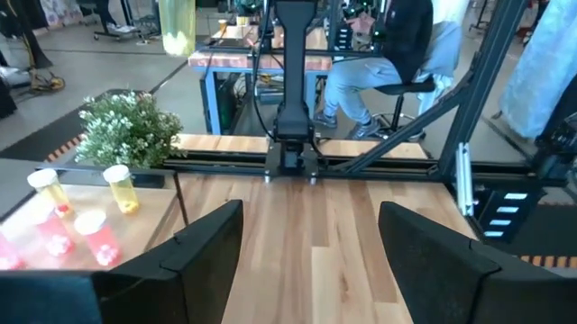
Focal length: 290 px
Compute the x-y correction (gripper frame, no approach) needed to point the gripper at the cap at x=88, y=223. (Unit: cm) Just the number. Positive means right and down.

(-21, 10)

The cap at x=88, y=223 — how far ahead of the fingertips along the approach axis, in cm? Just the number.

15

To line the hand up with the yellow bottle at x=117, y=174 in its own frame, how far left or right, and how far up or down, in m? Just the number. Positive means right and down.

(-0.22, 0.08)

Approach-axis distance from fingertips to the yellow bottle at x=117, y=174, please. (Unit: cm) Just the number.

24

